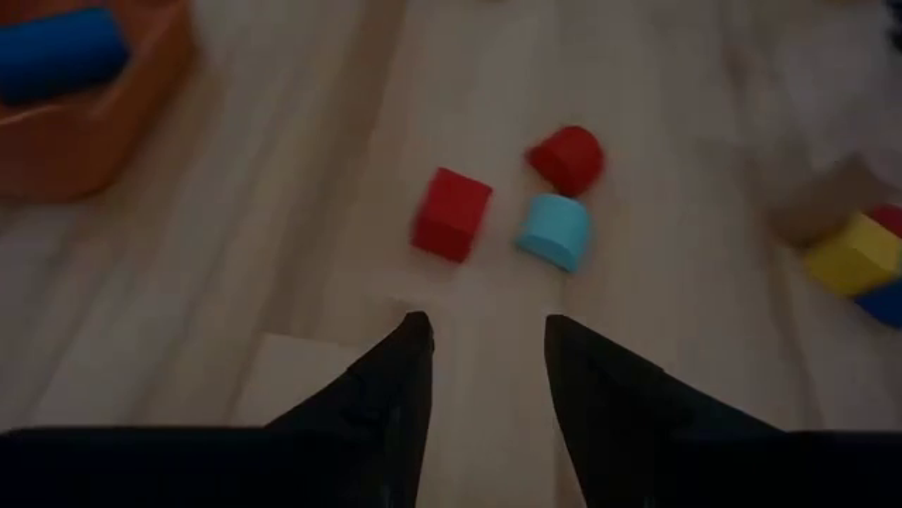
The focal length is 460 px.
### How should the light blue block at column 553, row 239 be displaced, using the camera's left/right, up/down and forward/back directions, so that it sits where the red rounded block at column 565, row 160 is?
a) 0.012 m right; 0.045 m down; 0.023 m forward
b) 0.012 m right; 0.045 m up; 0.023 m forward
b)

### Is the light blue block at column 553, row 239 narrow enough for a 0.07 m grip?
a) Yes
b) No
a)

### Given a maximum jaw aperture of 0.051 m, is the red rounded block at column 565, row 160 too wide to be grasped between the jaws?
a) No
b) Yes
a)

